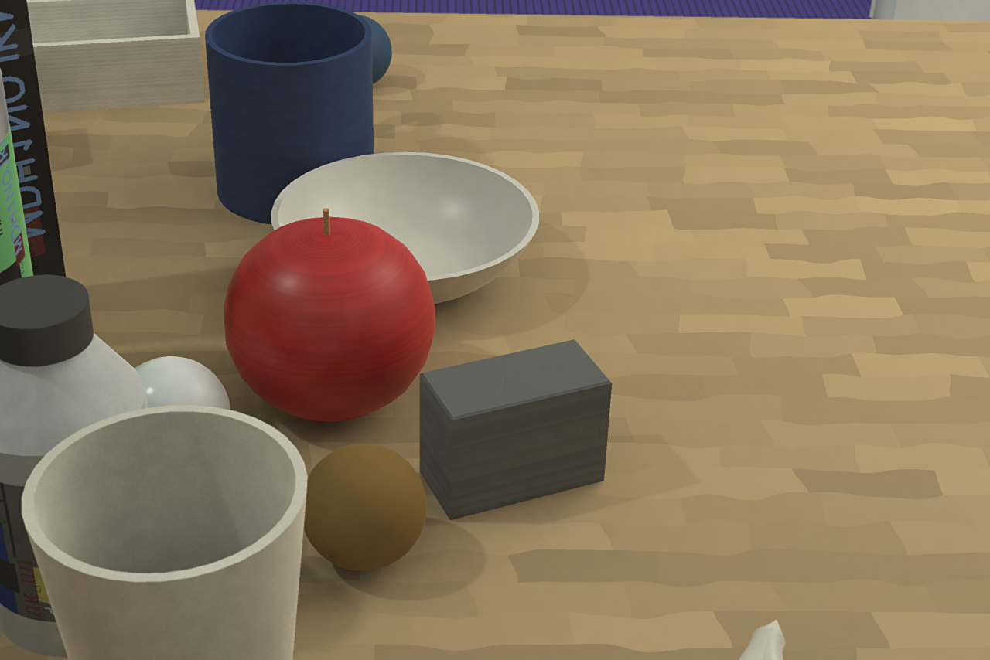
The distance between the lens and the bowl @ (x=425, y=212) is 73.0 centimetres.
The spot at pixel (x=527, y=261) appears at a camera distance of 71.4 centimetres.
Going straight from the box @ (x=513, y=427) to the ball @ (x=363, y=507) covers 6.6 centimetres.
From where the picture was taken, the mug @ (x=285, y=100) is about 70.1 centimetres away.
